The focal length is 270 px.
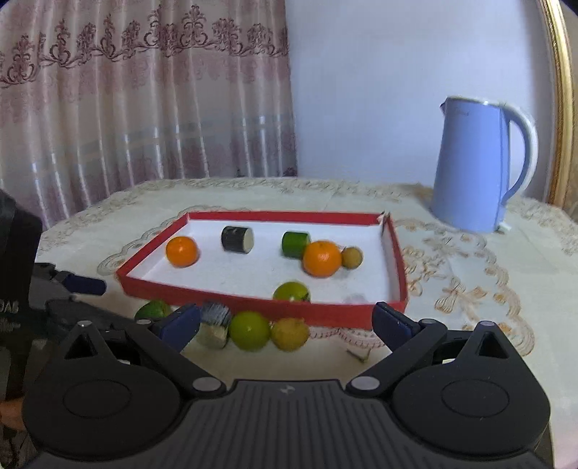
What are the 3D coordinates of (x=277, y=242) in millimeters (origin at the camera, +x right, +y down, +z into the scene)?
(-14, 3, 376)

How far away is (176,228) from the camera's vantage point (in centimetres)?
39.3

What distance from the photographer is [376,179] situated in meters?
1.16

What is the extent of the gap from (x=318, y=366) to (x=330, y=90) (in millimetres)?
1236

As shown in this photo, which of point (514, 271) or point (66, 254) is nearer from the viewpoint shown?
point (514, 271)

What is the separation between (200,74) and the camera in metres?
0.92

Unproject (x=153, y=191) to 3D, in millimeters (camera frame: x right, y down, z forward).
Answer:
(-381, -140, 696)

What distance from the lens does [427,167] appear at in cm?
100.5

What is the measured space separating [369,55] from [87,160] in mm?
1199

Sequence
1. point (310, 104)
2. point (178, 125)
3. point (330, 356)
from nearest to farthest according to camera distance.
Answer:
point (330, 356), point (178, 125), point (310, 104)

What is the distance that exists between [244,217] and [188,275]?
13.3 cm

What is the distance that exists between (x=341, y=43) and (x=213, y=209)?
1022 millimetres

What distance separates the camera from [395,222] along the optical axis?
1.398ft

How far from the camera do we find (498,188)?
341 millimetres

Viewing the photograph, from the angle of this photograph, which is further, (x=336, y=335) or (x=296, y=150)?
(x=296, y=150)

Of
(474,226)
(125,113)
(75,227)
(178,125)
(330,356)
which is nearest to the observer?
(330,356)

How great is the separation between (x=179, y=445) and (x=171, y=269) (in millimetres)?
322

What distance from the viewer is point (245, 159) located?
126.2 centimetres

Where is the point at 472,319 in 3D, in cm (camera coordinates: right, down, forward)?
(18.5, 7.9, 21.5)

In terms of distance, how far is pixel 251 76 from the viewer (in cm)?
112.0

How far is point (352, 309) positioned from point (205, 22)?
1.21 m

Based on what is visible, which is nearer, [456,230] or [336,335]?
[336,335]

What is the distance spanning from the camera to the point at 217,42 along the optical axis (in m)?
0.90
